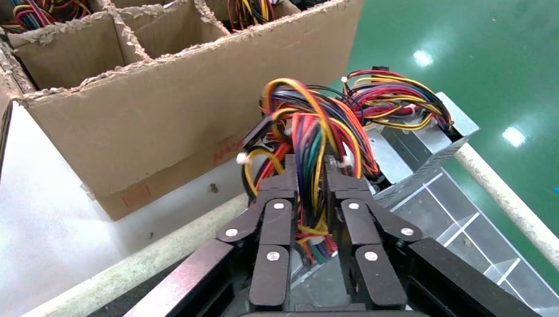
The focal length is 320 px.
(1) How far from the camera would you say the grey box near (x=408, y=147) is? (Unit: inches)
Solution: About 13.8 in
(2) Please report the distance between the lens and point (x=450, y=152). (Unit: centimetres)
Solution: About 37.8 cm
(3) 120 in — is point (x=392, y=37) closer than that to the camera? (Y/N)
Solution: Y
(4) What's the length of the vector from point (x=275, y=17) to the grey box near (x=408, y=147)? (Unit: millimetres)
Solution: About 225 mm
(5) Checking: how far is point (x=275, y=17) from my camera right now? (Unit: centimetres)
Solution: About 39.3 cm
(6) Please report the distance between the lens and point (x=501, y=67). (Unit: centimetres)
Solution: About 209.5 cm
